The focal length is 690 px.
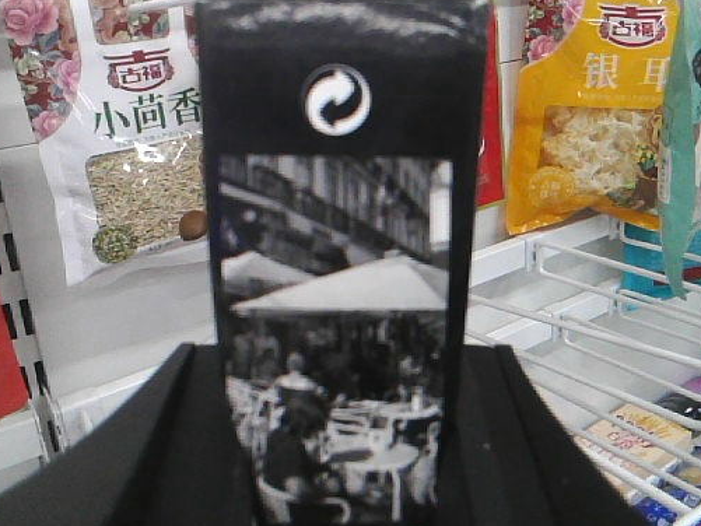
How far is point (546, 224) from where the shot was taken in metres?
0.720

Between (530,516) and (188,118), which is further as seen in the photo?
(188,118)

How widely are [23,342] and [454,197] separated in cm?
48.0

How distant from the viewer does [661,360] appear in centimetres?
97.2

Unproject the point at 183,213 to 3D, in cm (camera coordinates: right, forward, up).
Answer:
(-10.9, 45.0, 3.2)

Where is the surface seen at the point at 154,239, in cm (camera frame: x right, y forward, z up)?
(-12.6, 44.3, 1.5)

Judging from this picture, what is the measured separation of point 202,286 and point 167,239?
102 mm

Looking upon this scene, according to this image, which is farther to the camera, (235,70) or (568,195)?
(568,195)

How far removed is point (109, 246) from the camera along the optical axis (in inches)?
16.90

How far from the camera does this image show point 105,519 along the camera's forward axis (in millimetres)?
65

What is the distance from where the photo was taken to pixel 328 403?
0.287ft

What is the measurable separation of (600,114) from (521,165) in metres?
0.089

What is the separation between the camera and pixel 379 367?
8.6 centimetres

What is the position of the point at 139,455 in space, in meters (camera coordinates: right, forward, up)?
(-0.023, 0.077, -0.021)

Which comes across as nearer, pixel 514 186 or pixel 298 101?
pixel 298 101

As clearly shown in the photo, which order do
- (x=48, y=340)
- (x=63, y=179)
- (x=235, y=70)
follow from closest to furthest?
1. (x=235, y=70)
2. (x=63, y=179)
3. (x=48, y=340)

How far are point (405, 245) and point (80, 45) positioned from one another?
37.8cm

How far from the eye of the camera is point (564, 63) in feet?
2.118

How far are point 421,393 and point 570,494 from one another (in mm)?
20

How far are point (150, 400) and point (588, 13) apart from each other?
64.7 cm

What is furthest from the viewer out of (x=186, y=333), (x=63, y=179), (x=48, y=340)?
(x=186, y=333)

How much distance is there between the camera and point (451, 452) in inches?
3.52

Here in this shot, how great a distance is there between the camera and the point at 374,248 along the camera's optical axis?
0.080 meters
